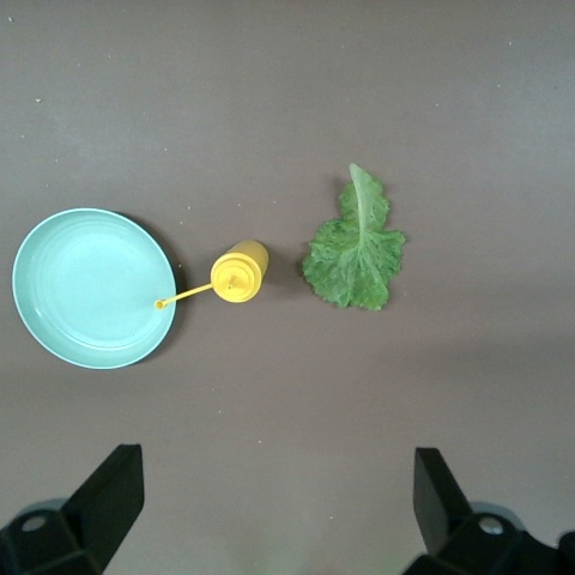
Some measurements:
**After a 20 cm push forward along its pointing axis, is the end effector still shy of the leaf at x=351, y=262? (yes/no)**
Yes.

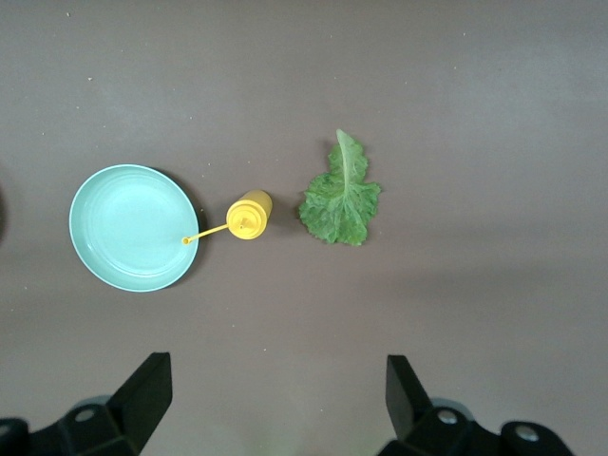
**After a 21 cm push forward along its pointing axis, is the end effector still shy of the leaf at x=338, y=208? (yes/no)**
Yes.

